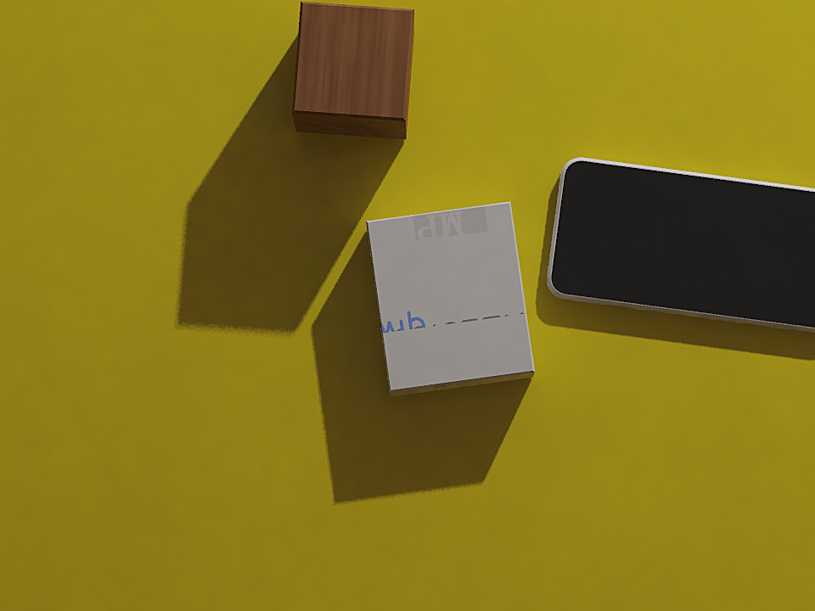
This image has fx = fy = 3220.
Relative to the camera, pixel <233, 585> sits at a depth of 1.57 m.
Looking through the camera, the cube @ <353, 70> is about 1.55 m away.
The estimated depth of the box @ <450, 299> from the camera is 1.56 m.
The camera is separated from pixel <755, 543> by 1.57 m.
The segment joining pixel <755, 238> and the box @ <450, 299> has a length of 0.16 m.
